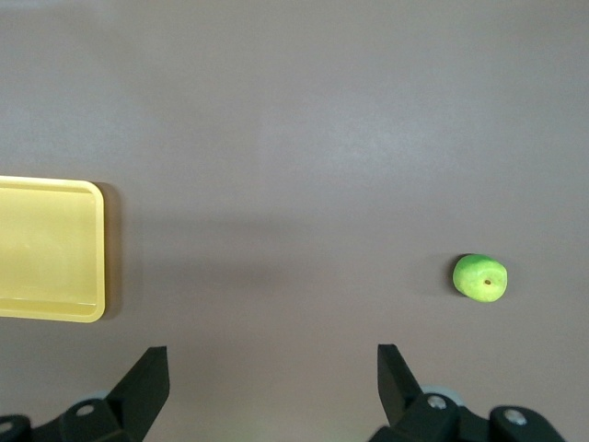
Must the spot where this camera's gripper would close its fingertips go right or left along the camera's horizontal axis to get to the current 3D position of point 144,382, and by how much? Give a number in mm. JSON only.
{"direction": "left", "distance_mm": 43}

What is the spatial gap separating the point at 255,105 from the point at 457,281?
461 mm

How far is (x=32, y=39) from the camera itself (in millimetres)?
624

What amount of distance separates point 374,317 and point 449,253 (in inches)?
7.04

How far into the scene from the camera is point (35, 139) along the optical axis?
645 mm

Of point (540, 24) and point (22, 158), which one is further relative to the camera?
point (22, 158)

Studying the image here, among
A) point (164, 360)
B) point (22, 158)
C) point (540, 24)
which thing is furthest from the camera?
point (22, 158)

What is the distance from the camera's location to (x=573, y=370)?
2.144ft

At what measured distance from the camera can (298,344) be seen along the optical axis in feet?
2.207

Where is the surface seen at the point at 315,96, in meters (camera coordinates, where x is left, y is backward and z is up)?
(-0.032, -0.612, 0.217)

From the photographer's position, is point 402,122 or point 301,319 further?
point 301,319

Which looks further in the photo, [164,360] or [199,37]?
[199,37]

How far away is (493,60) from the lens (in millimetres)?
591

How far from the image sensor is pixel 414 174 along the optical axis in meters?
0.623

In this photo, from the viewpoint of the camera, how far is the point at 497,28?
0.585m

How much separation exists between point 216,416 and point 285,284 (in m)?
0.308

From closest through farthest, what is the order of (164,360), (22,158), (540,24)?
(164,360)
(540,24)
(22,158)

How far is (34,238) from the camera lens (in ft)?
2.187

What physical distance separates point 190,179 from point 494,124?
0.538 meters

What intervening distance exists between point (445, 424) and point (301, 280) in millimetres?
564

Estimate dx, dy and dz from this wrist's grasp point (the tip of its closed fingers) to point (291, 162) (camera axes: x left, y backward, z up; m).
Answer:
(-0.001, -0.466, 0.165)

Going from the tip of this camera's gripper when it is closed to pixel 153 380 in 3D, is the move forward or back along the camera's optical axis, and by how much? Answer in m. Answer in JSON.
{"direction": "back", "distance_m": 0.031}

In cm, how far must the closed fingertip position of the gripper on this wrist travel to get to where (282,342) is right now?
53.6

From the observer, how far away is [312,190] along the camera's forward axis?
0.634 meters

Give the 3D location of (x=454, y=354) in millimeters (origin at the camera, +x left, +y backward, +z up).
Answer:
(-294, -661, -246)

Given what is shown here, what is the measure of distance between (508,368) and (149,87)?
83.2 centimetres

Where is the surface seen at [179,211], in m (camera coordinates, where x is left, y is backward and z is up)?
(0.215, -0.650, 0.020)
